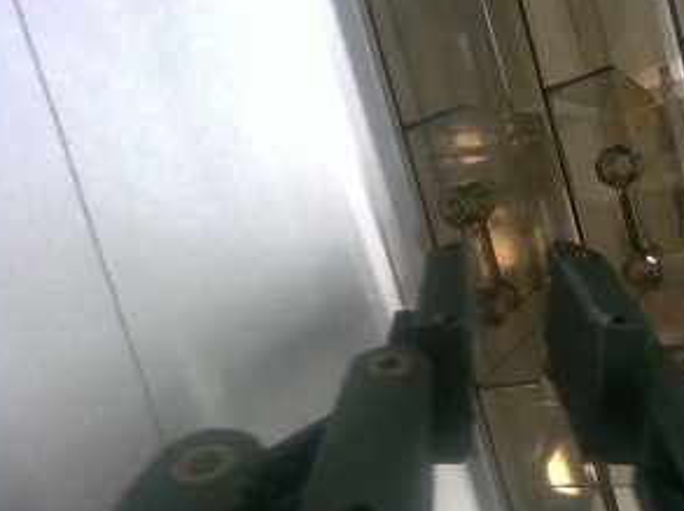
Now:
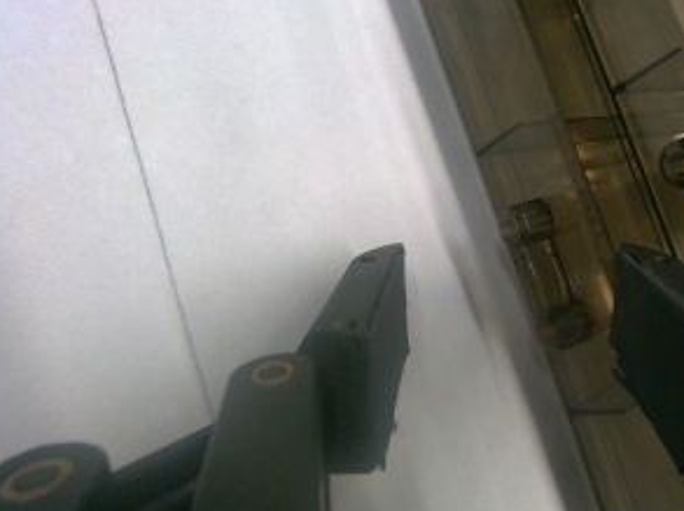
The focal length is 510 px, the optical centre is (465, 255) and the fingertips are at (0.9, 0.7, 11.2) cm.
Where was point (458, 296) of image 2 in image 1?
[385, 270]
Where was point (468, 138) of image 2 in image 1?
[391, 108]
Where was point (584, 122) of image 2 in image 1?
[514, 114]
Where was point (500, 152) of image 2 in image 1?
[431, 130]
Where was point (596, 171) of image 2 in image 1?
[521, 156]
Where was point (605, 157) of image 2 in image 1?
[529, 144]
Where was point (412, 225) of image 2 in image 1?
[346, 190]
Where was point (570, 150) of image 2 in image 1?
[504, 135]
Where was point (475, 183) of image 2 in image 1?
[394, 151]
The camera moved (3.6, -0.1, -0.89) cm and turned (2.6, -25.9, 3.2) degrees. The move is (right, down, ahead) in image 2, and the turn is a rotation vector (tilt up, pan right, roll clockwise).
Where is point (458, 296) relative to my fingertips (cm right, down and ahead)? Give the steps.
In image 1: (385, 270)
Lens distortion: small
With the camera's turn undone = (385, 270) rotated by (-2.6, 25.9, -3.2) degrees = (623, 292)
Disparity in x = 623 - 458 = 165 px
Pixels from centre = 623 - 465 = 158 px
Depth = (focal length × move right - pixels from centre × move ahead) / disparity = (510 × 3.6 - 158 × (-0.89)) / 165 = (1836 - (-140.62)) / 165 = 1976.62 / 165 = 12.0 cm
Right of the camera = (x - centre x) × depth / focal length = (458 - 465) × 12.0 / 510 = -0.2 cm
Down from the camera = (y - centre y) × depth / focal length = (296 - 255) × 12.0 / 510 = 1.0 cm
From the fingertips = (right, down, depth) - fingertips = (-0.2, 1.0, 12.0) - (0.9, 0.7, 11.2) = (-1.1, 0.3, 0.8) cm
Between the fingers? maybe
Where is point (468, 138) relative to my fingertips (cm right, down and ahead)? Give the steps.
In image 1: (391, 108)
Lens distortion: small
With the camera's turn undone = (391, 108) rotated by (-2.6, 25.9, -3.2) degrees = (619, 126)
Disparity in x = 619 - 468 = 151 px
Pixels from centre = 619 - 465 = 154 px
Depth = (focal length × move right - pixels from centre × move ahead) / disparity = (510 × 3.6 - 154 × (-0.89)) / 151 = (1836 - (-137.06)) / 151 = 1973.06 / 151 = 13.1 cm
Right of the camera = (x - centre x) × depth / focal length = (468 - 465) × 13.1 / 510 = 0.1 cm
Down from the camera = (y - centre y) × depth / focal length = (138 - 255) × 13.1 / 510 = -3.0 cm
From the fingertips = (right, down, depth) - fingertips = (0.1, -3.0, 13.1) - (0.9, 0.7, 11.2) = (-0.8, -3.7, 1.9) cm
Between the fingers? no
